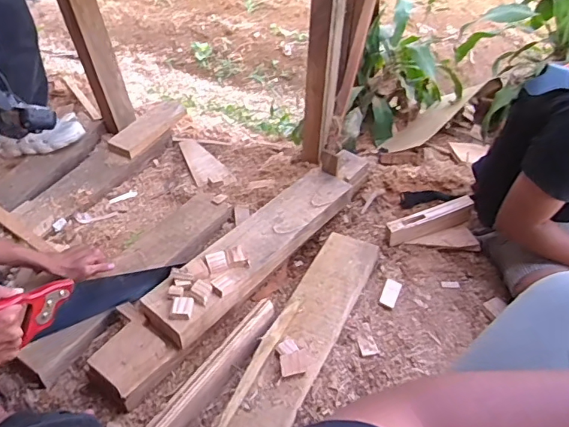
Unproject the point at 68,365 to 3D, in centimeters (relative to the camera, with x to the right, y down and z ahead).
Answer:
(-42.5, 29.9, 94.8)

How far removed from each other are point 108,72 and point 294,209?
806 millimetres

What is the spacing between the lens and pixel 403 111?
177.1 centimetres

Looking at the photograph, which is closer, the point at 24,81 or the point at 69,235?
the point at 69,235

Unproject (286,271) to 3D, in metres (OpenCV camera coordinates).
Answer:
(0.004, 0.137, 1.133)

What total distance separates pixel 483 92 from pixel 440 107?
0.481ft

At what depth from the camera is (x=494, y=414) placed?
336 millimetres

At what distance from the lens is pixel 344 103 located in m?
1.442

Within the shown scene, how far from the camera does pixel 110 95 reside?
60.73 inches

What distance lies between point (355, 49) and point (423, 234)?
2.242 feet

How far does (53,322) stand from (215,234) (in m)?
0.499

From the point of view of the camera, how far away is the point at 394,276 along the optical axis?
1.095 meters

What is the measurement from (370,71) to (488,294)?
3.240 feet

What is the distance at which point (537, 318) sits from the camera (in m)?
0.511

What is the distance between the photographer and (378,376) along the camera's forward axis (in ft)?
3.041

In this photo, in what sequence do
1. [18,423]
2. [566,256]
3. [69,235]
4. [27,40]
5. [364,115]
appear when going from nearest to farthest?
[18,423]
[566,256]
[69,235]
[27,40]
[364,115]

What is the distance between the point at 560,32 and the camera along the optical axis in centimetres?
143.2

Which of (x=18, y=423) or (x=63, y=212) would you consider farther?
(x=63, y=212)

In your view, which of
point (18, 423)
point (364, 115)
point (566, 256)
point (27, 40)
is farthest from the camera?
point (364, 115)

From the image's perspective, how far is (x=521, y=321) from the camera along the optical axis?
0.510m

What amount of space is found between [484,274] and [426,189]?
320mm

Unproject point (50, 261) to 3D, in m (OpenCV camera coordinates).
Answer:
(-0.489, 0.099, 1.006)

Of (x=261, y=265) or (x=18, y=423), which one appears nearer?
(x=18, y=423)
